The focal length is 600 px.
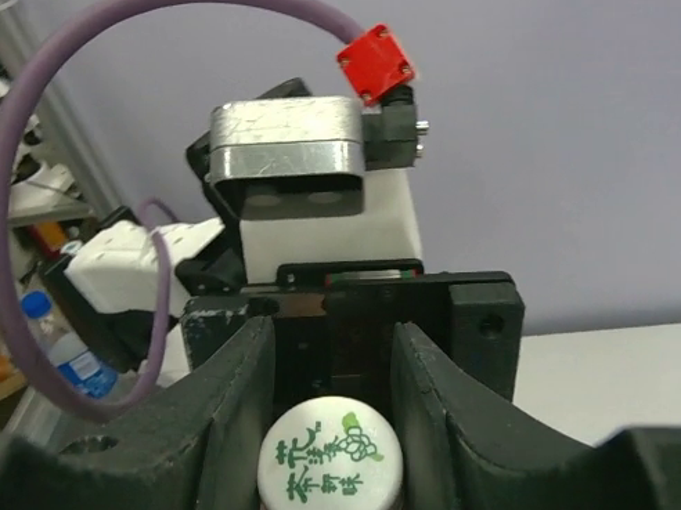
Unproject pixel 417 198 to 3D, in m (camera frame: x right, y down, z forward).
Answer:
(0.087, -0.064, 0.684)

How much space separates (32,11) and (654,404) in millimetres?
781

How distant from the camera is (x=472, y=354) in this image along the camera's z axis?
182 mm

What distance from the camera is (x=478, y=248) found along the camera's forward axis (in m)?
0.72

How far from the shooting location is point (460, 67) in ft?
1.90

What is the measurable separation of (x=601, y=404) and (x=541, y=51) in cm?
40.9

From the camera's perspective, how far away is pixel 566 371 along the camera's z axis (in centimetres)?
74.2

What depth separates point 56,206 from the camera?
1331 mm

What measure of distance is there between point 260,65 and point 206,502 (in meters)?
0.56

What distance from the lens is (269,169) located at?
0.16 m

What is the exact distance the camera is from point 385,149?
168mm

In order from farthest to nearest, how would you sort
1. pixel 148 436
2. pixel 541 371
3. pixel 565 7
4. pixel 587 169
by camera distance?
1. pixel 541 371
2. pixel 587 169
3. pixel 565 7
4. pixel 148 436

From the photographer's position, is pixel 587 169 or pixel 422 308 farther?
pixel 587 169

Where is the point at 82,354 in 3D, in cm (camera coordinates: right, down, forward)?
(-32.7, 12.7, 76.0)

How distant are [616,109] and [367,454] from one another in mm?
580

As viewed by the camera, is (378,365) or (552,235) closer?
(378,365)

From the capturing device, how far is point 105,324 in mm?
500

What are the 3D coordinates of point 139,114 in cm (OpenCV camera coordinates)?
(-21.3, -14.9, 63.8)

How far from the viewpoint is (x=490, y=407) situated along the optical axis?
91 mm

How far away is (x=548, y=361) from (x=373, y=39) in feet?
2.20

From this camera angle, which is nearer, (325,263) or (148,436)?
(148,436)

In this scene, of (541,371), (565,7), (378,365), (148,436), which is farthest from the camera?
(541,371)

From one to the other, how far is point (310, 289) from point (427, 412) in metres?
0.11
